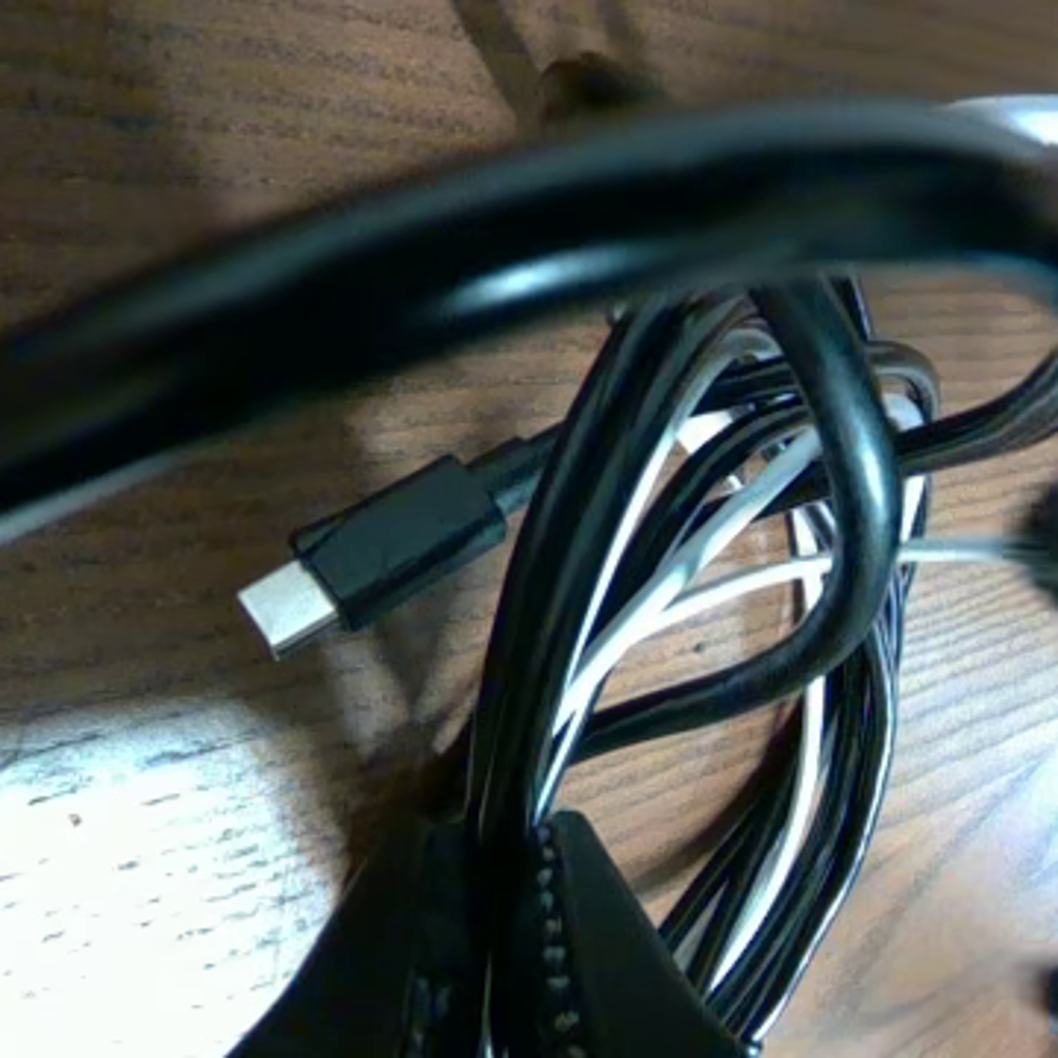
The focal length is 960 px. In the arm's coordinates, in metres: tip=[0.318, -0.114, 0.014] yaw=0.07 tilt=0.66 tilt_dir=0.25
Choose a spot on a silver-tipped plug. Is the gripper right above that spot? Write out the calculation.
Silver-tipped plug: at (345, 577)
Spot straight below the gripper: (346, 746)
Gap right in the image ≈ -0.001 m
Gap up in the image ≈ 0.024 m
Image right, in the arm's axes = (cos(yaw), sin(yaw)) = (cos(0.07), sin(0.07)) = (0.998, 0.070)
Image up, in the arm's axes = (-sin(yaw), cos(yaw)) = (-0.070, 0.998)
Move = gap right · image right + gap up · image up = -0.001 · (0.998, 0.070) + 0.024 · (-0.070, 0.998) = (-0.003, 0.024) m
New position = tip + move = (0.318, -0.114) + (-0.003, 0.024) = (0.315, -0.090) m
Distance to move = √((-0.003)² + 0.024²) = 0.024 m
Lined up (within 0.02 m)? 0.024 ≥ 0.02, so no
